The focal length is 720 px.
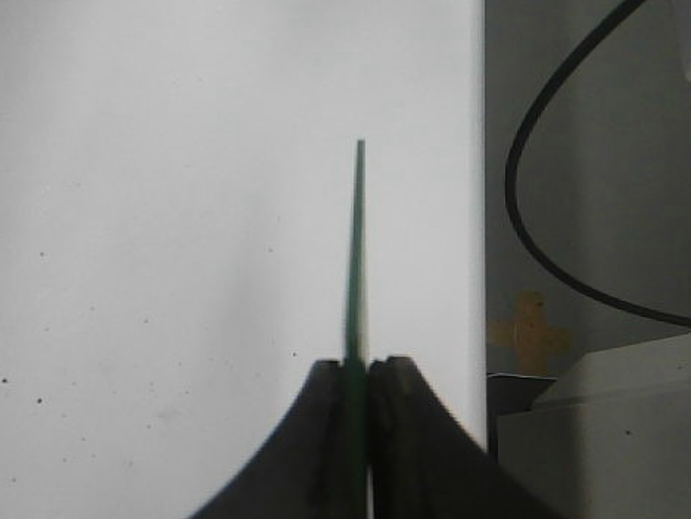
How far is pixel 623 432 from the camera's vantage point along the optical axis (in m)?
0.611

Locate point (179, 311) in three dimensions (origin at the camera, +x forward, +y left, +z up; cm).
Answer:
(26.6, 6.1, -1.9)

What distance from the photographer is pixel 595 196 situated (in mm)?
1171

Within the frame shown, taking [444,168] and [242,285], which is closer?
[242,285]

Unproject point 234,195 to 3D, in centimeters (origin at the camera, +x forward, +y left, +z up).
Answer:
(28.8, 4.4, 2.6)

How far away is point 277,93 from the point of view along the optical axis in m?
0.310

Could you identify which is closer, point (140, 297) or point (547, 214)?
point (140, 297)

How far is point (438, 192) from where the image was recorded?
296mm

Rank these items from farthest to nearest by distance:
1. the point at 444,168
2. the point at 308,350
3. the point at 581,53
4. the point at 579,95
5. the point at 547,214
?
the point at 579,95 > the point at 547,214 > the point at 581,53 > the point at 444,168 > the point at 308,350

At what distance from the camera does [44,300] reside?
0.265 meters

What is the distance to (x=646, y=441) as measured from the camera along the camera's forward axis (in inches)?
23.04

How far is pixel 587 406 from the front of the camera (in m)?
0.666

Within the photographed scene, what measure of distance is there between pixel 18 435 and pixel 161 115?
0.442ft

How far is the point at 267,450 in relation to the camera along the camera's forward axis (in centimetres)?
9.1

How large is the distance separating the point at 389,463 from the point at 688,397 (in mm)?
545

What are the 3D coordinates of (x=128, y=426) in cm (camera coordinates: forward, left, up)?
(24.8, 7.3, -5.6)

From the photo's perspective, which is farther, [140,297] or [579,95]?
[579,95]

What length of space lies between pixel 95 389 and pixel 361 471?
0.172 meters

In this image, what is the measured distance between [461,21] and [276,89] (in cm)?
9.5

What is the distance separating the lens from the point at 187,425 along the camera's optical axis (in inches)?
9.83

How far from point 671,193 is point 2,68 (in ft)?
3.631

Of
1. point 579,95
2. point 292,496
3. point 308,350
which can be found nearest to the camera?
point 292,496
